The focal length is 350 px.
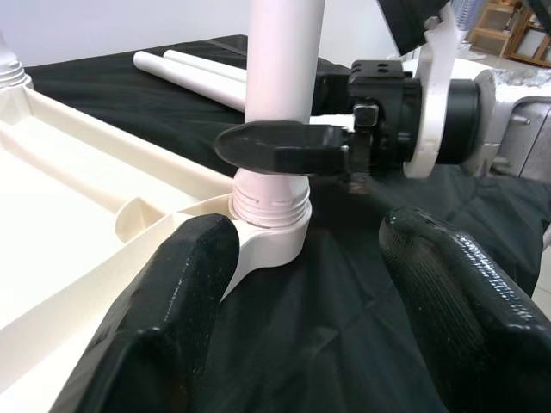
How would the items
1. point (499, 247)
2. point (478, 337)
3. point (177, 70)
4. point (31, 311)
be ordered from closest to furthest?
point (478, 337), point (31, 311), point (499, 247), point (177, 70)

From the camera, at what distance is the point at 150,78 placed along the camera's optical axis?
18.96 inches

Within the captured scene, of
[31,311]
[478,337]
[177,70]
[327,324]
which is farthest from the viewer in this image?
[177,70]

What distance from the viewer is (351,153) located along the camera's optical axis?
16.3 cm

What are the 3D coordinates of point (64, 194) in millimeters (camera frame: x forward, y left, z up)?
(241, 148, 9)

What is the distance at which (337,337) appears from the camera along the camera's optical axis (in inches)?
7.62

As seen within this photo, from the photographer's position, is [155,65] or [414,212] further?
[155,65]

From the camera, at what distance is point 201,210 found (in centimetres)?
22.4

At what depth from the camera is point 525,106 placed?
154 millimetres

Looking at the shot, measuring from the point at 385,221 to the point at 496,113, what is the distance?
0.326ft

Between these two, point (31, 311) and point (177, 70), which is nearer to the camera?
point (31, 311)

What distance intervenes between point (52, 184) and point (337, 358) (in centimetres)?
22.1

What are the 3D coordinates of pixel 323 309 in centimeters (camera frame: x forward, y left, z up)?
(20.7, -2.5, -6.0)

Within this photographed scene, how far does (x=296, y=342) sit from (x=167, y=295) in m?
0.144

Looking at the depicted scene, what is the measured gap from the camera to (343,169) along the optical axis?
0.163 metres

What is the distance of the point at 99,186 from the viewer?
239 mm

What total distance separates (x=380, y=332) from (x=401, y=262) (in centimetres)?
13.1

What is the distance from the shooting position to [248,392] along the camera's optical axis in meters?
0.169

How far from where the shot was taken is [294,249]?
8.67 inches

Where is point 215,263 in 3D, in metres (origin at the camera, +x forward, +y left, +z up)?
(0.080, 0.014, -0.013)

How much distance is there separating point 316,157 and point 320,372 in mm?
108

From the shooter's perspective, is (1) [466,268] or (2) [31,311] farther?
(2) [31,311]
